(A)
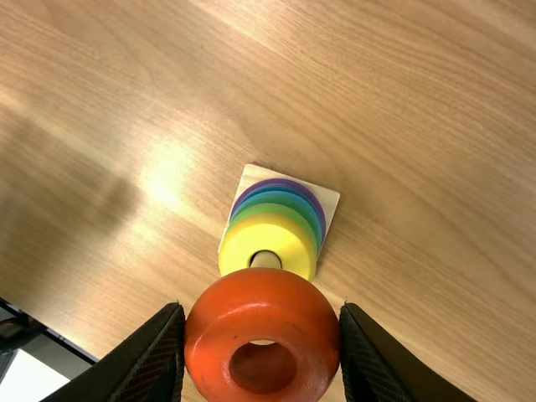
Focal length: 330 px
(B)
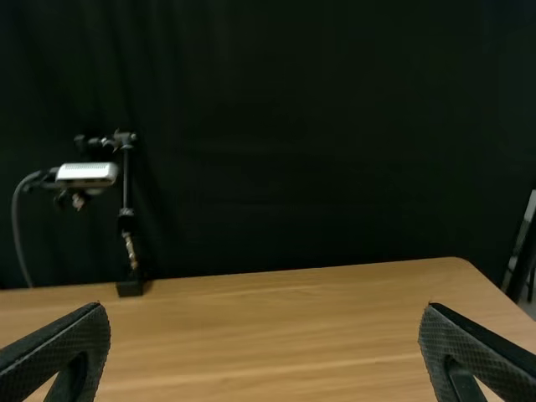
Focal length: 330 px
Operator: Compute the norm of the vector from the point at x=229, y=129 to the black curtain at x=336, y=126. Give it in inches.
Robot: 8.8
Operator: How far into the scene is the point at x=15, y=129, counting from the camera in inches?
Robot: 25.6
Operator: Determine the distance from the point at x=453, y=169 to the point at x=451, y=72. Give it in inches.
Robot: 8.2
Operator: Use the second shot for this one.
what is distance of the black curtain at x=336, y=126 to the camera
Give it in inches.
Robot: 26.6
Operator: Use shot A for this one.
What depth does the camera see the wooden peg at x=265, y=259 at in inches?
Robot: 6.9
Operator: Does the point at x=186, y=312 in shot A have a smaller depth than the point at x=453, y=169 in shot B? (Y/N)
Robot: Y.
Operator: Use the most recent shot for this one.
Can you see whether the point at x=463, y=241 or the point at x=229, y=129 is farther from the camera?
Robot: point at x=463, y=241
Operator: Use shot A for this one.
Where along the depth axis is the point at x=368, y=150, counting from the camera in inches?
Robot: 11.1
